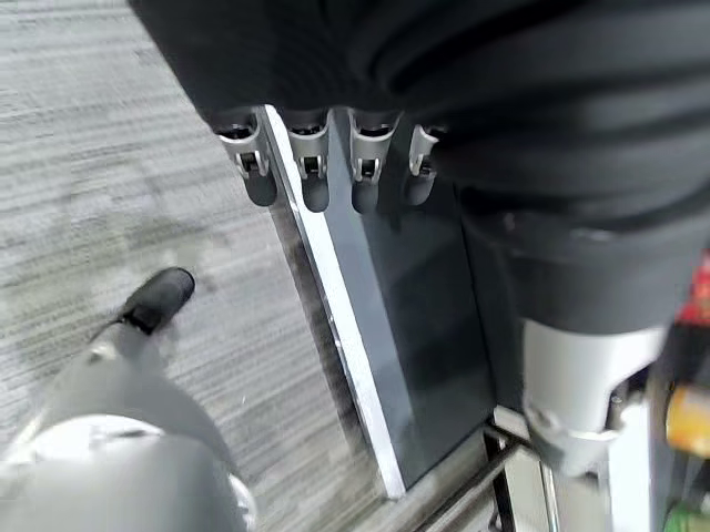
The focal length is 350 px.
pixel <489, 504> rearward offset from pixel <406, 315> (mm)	375
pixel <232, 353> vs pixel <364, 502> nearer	pixel <232, 353>
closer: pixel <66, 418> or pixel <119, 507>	pixel <119, 507>
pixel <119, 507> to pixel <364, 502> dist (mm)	774
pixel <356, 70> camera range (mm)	61
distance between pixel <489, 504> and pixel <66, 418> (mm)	1167
